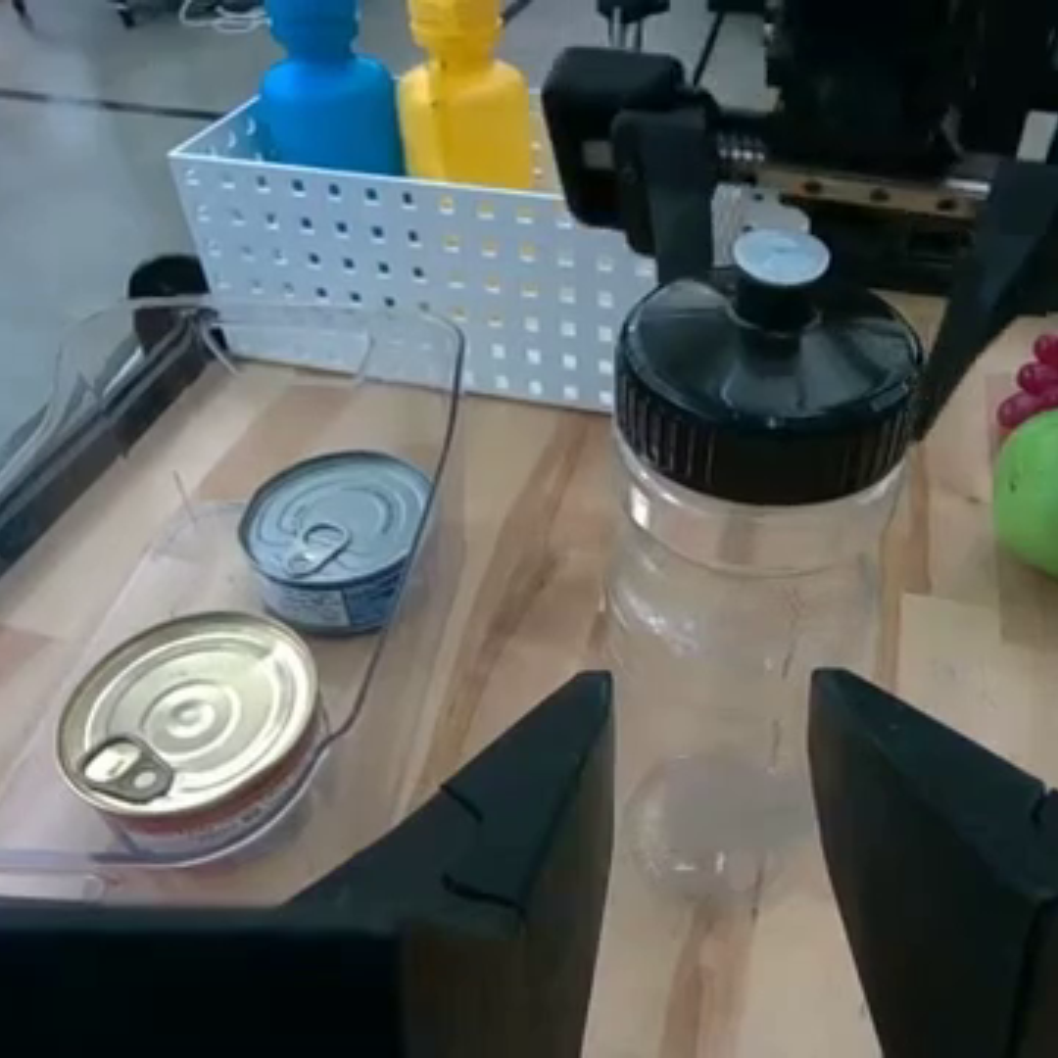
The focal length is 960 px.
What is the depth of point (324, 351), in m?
0.544
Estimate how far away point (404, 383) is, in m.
0.545
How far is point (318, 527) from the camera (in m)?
0.409
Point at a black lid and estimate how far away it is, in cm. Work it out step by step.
Position in the image: (771, 357)
Edges: (618, 368), (918, 368)
Apparent span = 918 - 618 = 300 px
Real span ~ 6.3 cm
Depth = focal length * real span / apparent span = 960 * 6.3 / 300 = 20.2 cm
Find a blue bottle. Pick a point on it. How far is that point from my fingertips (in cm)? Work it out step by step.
Where the fingertips would meet: at (719, 704), depth ~ 11.0 cm
Blue bottle: at (324, 98), depth ~ 51.0 cm
Forward = object depth - fingertip depth = 51.0 - 11.0 = 40.0 cm
Right of the fingertips ~ -17.6 cm
Down from the fingertips ~ -25.6 cm
Total distance = sqrt(forward**2 + right**2 + down**2) = sqrt(40.0**2 + (-17.6)**2 + (-25.6)**2) = 50.6 cm
